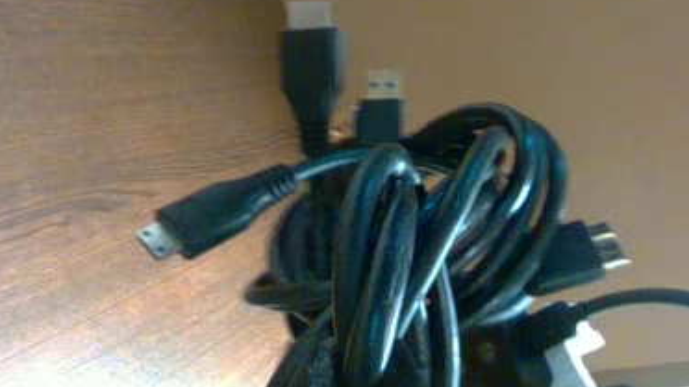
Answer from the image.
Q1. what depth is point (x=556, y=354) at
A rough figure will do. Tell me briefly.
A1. Its depth is about 240 mm.

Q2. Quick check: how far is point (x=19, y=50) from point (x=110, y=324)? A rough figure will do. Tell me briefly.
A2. roughly 226 mm

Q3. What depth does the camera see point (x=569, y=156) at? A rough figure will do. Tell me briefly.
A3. 754 mm.

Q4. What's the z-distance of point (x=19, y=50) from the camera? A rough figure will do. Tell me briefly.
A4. I'd say 473 mm.

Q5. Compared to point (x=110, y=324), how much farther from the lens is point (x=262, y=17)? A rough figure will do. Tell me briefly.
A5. Looks like 319 mm.

